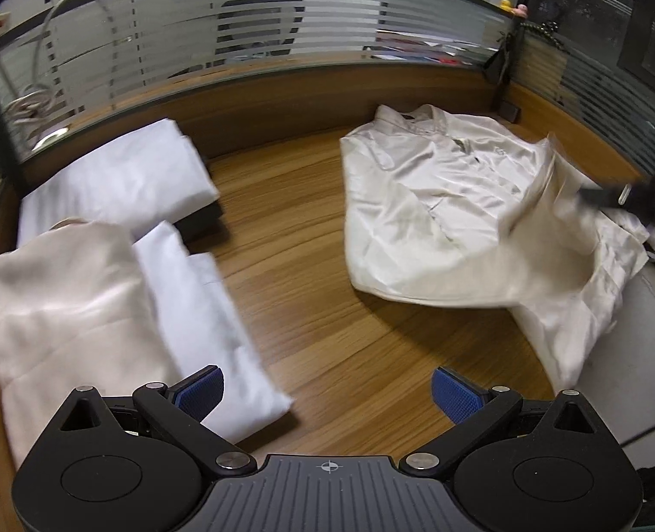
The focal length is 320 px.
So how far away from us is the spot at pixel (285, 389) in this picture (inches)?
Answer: About 10.6 inches.
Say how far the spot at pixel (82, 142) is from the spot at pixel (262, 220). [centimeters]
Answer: Straight line: 31.3 centimeters.
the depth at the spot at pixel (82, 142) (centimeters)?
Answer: Estimated at 34.8 centimeters.
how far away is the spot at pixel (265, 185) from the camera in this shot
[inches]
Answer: Somewhere near 18.1 inches.
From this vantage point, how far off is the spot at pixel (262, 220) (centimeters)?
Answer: About 41.0 centimeters from the camera.
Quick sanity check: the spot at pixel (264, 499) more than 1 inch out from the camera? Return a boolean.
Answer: True
